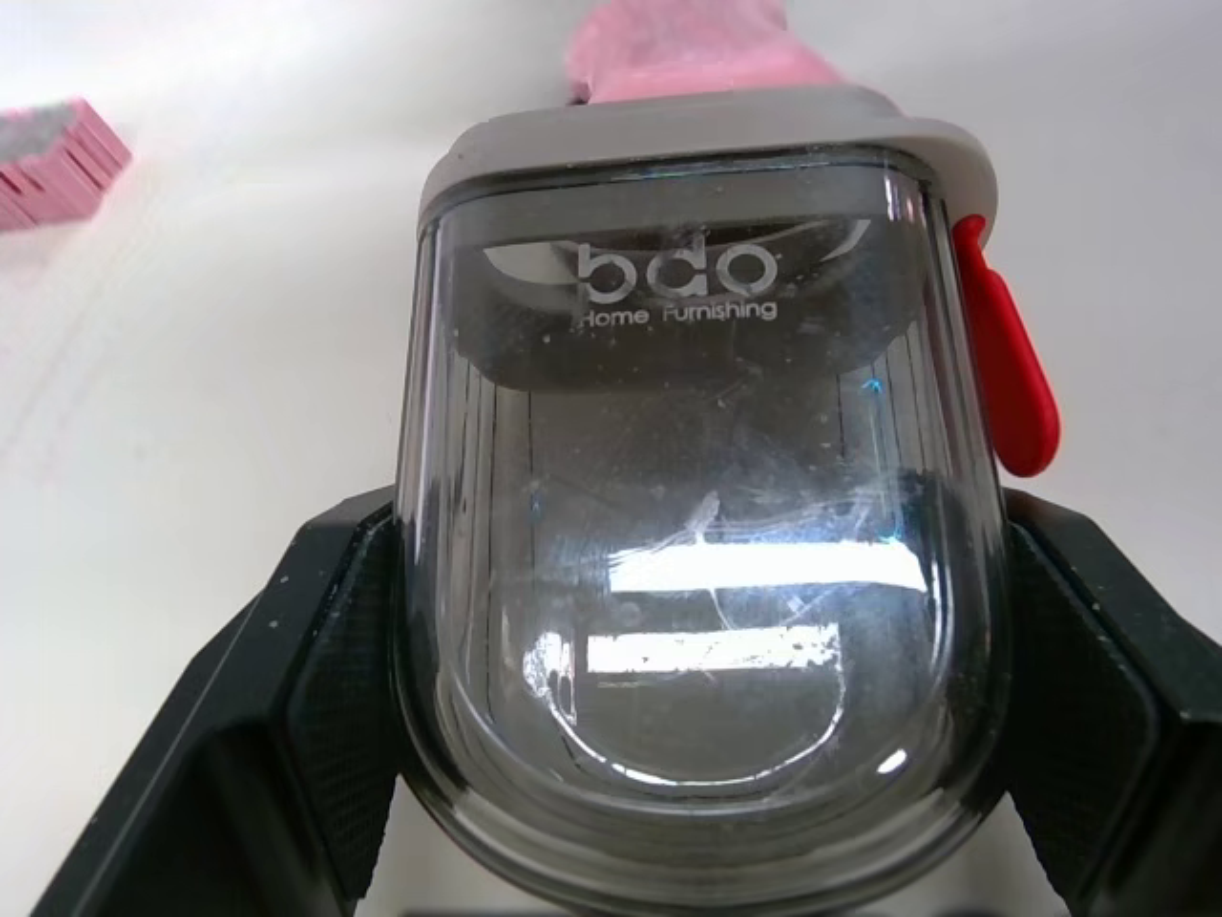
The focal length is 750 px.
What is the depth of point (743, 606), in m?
0.075
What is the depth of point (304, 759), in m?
0.062
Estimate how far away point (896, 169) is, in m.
0.088
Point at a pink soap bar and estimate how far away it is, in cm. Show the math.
Pixel: (62, 157)
Opposite edges: (50, 106), (70, 219)
Size in the image = √((70 - 50)² + (219 - 106)²) = 115 px
Actual size ≈ 3.5 cm
Distance = focal length × actual size / size in the image = 750 × 3.5 / 115 = 22.8 cm
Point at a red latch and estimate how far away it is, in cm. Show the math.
Pixel: (1020, 405)
Opposite edges: (973, 216), (1037, 472)
Size in the image = √((1037 - 973)² + (472 - 216)²) = 264 px
Actual size ≈ 3.5 cm
Distance = focal length × actual size / size in the image = 750 × 3.5 / 264 = 9.9 cm
